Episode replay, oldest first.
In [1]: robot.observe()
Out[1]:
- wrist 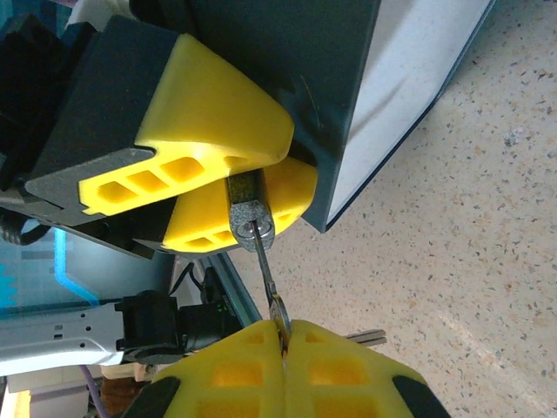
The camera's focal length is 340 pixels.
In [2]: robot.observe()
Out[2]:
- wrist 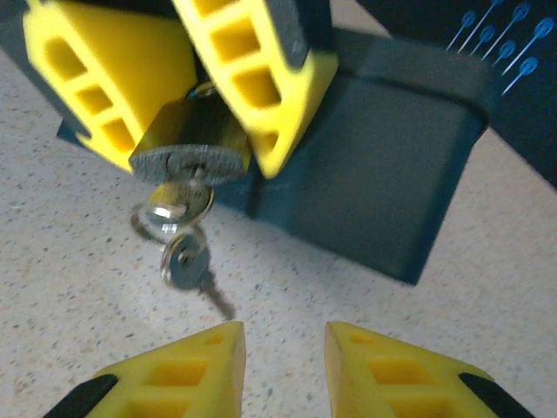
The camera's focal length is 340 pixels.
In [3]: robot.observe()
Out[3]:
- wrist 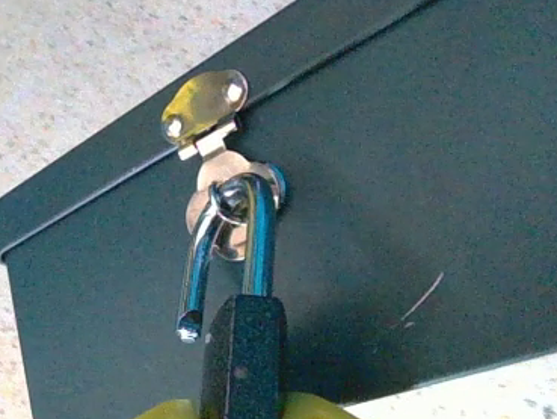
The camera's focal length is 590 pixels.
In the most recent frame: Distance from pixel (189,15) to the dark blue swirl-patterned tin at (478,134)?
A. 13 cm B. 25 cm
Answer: B. 25 cm
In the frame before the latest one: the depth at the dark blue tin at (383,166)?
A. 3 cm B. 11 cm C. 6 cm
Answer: B. 11 cm
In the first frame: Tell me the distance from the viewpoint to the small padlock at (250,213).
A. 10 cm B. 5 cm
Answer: A. 10 cm
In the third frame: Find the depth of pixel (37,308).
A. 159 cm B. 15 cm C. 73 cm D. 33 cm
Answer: B. 15 cm
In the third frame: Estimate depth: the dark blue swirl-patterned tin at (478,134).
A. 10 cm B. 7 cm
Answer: A. 10 cm
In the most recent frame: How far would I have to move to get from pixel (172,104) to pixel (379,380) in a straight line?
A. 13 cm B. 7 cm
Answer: B. 7 cm
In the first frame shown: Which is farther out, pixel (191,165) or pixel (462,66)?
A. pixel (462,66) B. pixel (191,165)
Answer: A. pixel (462,66)
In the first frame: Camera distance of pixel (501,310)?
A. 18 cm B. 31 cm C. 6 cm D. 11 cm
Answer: A. 18 cm
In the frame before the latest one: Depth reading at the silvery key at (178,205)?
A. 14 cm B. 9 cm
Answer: B. 9 cm
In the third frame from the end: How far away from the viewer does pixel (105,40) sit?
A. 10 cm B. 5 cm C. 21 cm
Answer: A. 10 cm
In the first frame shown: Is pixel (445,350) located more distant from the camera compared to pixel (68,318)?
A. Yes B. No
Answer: B. No
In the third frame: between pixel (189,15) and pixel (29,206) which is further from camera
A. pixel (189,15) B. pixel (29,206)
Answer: A. pixel (189,15)
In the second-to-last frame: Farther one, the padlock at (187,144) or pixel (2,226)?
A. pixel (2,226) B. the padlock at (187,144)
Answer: A. pixel (2,226)
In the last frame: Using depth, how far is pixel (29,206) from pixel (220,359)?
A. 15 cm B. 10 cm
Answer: B. 10 cm
